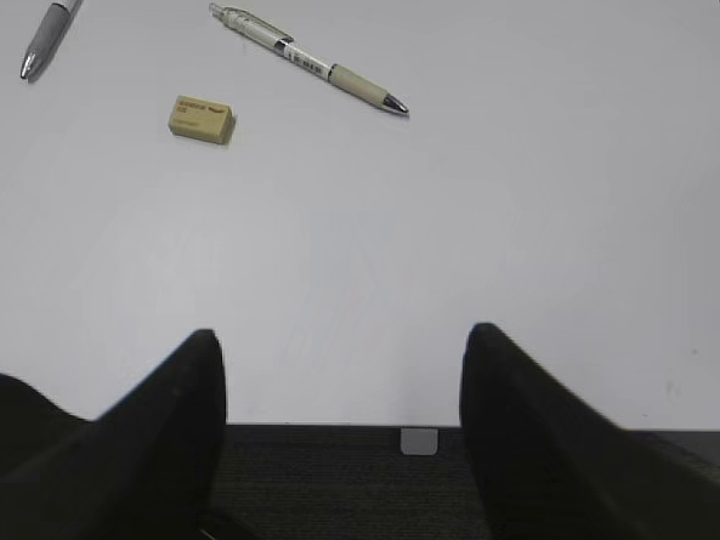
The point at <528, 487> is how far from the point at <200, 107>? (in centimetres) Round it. 31
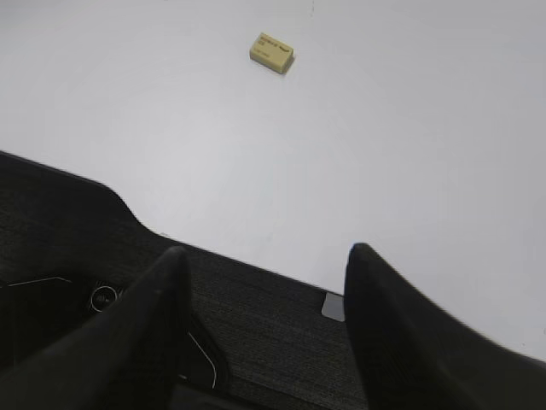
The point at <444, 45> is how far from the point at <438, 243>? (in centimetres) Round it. 18
